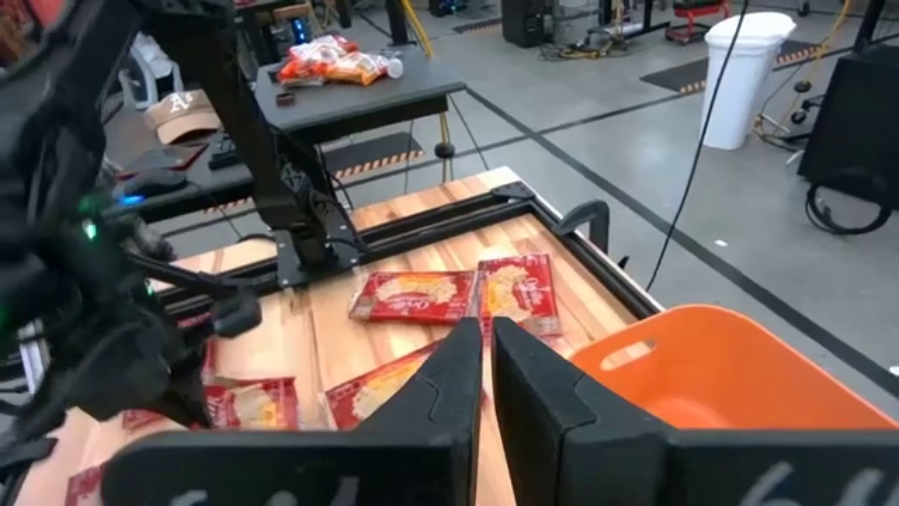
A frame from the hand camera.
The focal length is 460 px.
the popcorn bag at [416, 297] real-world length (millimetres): 169
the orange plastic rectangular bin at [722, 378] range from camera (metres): 0.416
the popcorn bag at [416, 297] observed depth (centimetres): 63.7
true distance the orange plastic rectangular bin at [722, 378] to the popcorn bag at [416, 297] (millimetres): 373
